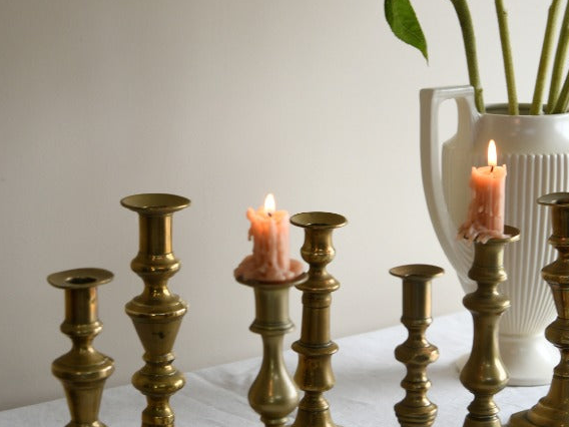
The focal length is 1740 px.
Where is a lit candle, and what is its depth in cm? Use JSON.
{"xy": [485, 200], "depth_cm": 126.6}
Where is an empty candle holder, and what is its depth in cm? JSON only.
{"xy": [158, 379], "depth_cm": 127.6}
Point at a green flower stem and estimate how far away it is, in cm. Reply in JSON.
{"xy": [501, 12], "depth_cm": 152.8}
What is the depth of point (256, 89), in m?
1.648
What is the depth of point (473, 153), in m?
1.509
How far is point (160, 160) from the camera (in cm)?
159.2
